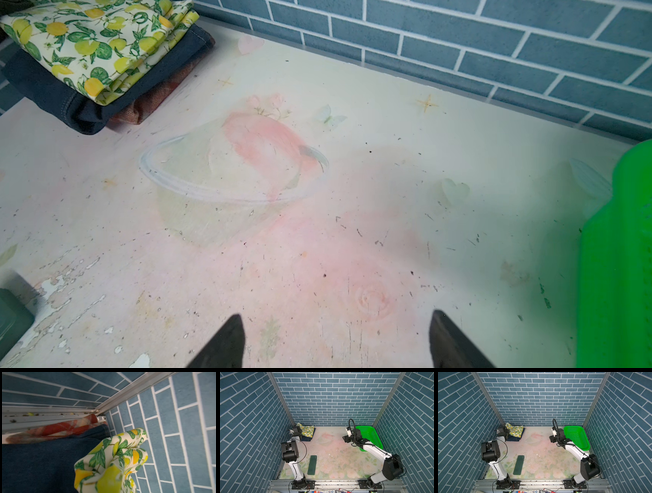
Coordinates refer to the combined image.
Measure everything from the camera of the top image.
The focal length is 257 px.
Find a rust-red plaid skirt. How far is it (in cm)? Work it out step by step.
Location: (151, 100)
Endpoints: (117, 127), (209, 53)
Apparent span = sqrt((209 - 117)^2 + (127 - 53)^2) = 118 px
True span ≈ 19.0 cm
Depth = focal length * true span / apparent span = 257 * 19.0 / 118 = 41.4 cm
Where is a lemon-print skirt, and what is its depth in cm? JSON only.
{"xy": [92, 29], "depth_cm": 33.7}
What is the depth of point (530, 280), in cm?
26.9
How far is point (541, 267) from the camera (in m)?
0.27
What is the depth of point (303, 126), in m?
0.38
